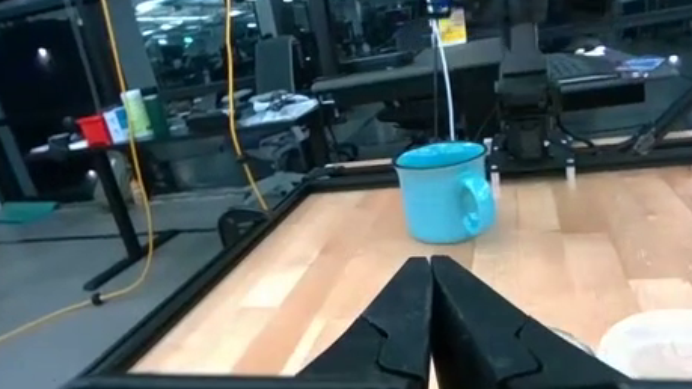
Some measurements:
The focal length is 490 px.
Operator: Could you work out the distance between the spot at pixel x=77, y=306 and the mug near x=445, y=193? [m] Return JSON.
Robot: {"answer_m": 2.47}
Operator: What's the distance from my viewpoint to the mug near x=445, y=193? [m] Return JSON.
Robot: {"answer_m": 0.52}
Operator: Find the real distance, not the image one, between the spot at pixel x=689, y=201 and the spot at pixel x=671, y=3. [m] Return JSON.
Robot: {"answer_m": 2.95}
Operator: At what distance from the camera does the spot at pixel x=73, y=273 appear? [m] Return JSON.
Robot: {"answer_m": 2.88}
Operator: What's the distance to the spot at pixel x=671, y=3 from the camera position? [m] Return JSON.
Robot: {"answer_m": 2.78}
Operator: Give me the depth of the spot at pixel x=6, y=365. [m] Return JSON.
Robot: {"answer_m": 2.06}
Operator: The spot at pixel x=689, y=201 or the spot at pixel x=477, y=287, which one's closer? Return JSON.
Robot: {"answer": "spot at pixel x=477, y=287"}
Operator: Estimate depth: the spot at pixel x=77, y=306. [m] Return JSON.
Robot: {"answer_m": 2.46}
